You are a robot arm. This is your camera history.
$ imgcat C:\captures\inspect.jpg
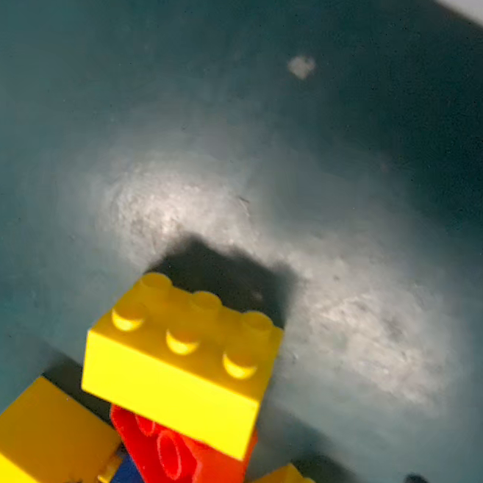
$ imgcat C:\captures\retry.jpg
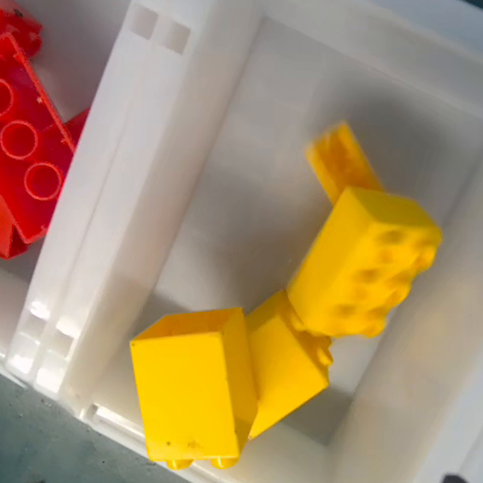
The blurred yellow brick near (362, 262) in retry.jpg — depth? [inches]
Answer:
The distance from the camera to the blurred yellow brick near (362, 262) in retry.jpg is 6.1 in.
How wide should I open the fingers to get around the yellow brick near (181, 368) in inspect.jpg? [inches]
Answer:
The estimated width of the yellow brick near (181, 368) in inspect.jpg is 1.9 in.
